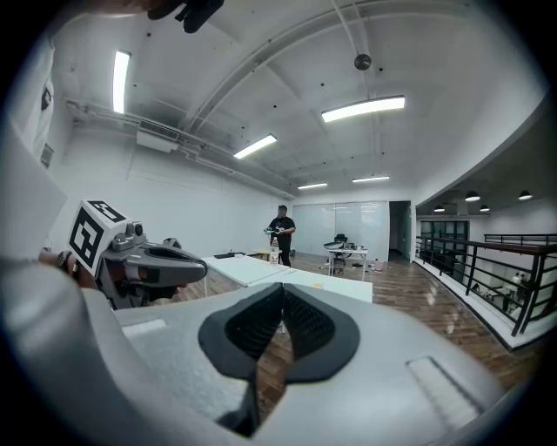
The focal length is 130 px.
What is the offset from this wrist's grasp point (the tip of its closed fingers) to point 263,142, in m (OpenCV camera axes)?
(-0.373, -1.593, 2.201)

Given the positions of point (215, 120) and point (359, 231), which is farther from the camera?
point (359, 231)

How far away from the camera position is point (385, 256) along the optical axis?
4.165m

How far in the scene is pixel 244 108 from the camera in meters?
2.222

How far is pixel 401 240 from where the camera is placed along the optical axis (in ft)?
14.927

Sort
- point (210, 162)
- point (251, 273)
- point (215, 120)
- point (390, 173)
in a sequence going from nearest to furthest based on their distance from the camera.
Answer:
1. point (251, 273)
2. point (215, 120)
3. point (210, 162)
4. point (390, 173)

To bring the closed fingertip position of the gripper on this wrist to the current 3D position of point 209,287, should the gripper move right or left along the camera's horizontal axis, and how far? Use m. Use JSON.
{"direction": "left", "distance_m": 0.884}

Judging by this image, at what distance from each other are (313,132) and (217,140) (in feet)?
8.976

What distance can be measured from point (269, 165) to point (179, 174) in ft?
10.598

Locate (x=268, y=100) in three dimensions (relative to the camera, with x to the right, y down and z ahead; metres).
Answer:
(-0.286, -2.405, 2.054)

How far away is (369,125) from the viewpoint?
2.458m

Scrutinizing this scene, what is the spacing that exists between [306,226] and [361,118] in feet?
15.304

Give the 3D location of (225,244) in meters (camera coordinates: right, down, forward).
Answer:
(-1.823, 0.717, 3.975)

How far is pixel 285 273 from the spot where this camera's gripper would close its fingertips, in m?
1.137

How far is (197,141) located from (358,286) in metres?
4.003

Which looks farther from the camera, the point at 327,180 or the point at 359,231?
the point at 327,180

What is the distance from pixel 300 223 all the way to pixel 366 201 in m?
3.078

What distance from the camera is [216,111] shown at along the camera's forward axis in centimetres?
220.1

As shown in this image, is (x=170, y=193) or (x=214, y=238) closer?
(x=170, y=193)

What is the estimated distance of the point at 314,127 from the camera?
9.323 feet

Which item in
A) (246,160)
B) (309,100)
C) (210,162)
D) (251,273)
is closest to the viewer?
(251,273)

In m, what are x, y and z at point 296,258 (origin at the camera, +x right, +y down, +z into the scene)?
(0.516, 1.395, 4.920)

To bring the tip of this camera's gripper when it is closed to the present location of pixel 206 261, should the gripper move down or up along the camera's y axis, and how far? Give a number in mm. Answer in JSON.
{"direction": "down", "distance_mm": 385}

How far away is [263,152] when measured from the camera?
13.228ft

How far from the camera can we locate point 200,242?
10.976 ft

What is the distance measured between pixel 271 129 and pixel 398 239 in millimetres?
6740

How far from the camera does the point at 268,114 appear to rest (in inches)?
96.45
